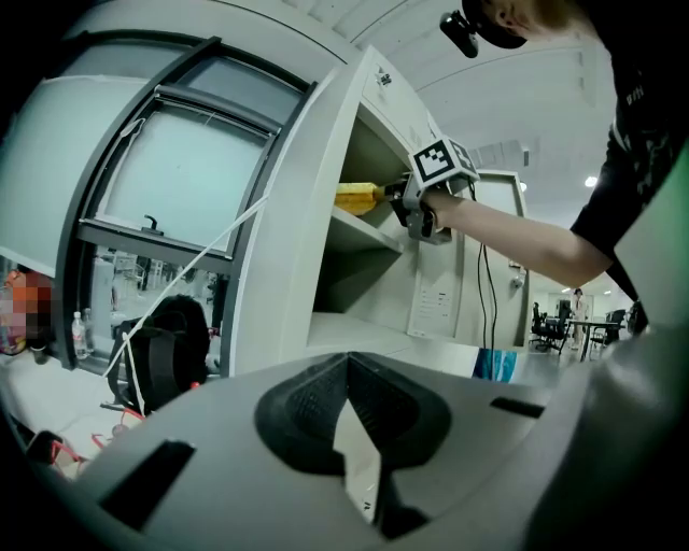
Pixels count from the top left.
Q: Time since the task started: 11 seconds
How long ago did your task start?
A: 11 seconds
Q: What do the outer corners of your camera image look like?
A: Dark, with a fisheye vignette
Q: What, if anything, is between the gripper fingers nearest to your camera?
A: A flat, pale, pointed piece appears between the dark fingers.
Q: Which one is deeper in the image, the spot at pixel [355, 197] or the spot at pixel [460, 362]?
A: The spot at pixel [460, 362]
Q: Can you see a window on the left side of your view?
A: Yes, a dark-framed one
